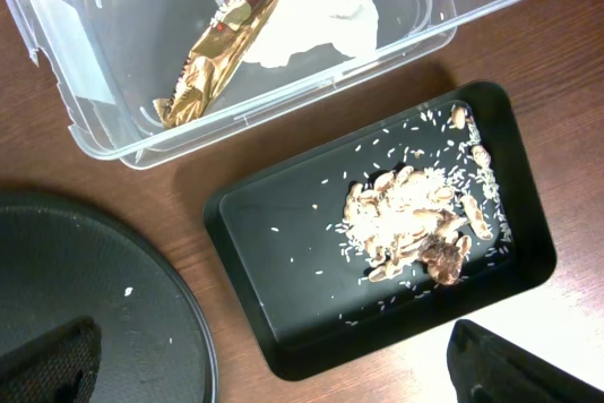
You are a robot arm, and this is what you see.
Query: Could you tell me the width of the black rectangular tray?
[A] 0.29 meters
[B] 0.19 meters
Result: [B] 0.19 meters
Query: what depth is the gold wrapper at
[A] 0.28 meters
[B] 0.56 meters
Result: [A] 0.28 meters
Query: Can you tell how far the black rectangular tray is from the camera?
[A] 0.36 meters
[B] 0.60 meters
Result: [A] 0.36 meters
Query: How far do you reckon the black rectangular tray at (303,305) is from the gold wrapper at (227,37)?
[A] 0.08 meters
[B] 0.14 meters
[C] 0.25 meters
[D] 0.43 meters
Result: [C] 0.25 meters
